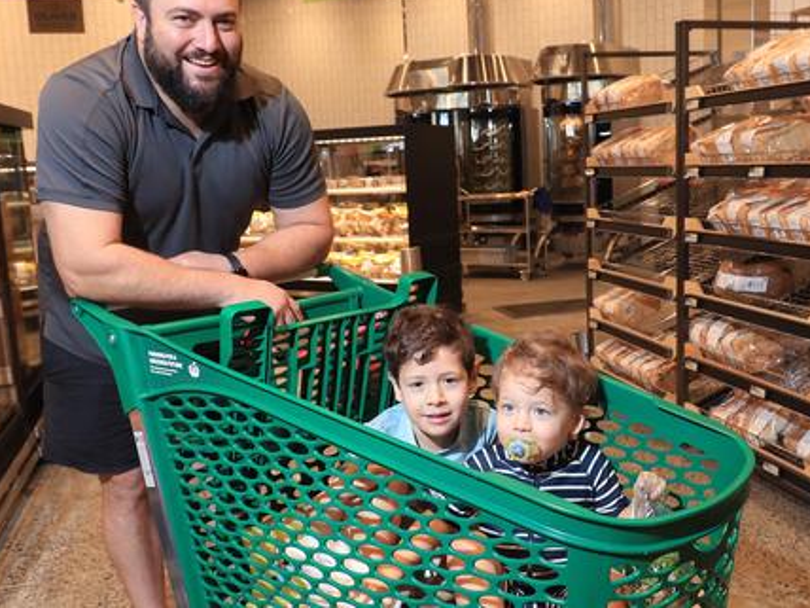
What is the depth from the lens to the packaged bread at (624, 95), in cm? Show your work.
Edge pixels: (590, 98), (669, 85)
Real size parallel to the image plane ≈ 38.5 cm
Size in the image = sqrt((669 - 590)^2 + (98 - 85)^2) = 80 px
Focal length ≈ 790 px
Distance = focal length * real size / size in the image = 790 * 38.5 / 80 = 380.2 cm
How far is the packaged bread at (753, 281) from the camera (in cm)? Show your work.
Edge pixels: (715, 271), (794, 281)
Real size parallel to the image plane ≈ 32.4 cm
Size in the image = sqrt((794 - 715)^2 + (281 - 271)^2) = 80 px
Distance = focal length * real size / size in the image = 790 * 32.4 / 80 = 319.9 cm
